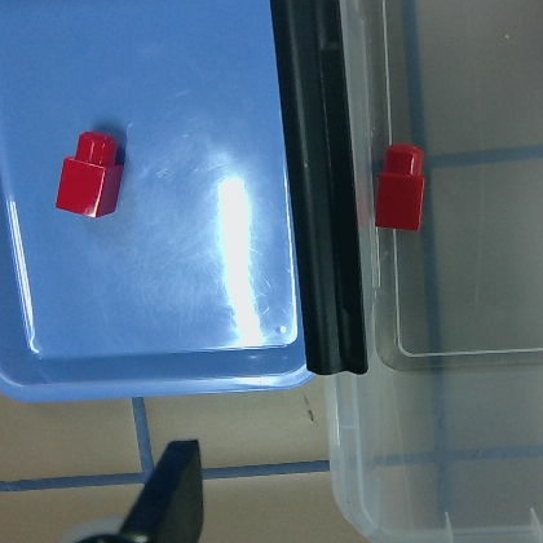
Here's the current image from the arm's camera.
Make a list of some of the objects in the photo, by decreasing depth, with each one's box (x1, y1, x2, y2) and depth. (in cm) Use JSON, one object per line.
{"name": "red toy block", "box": [56, 132, 123, 217], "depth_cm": 41.5}
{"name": "red toy block", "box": [376, 145, 425, 230], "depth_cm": 40.3}

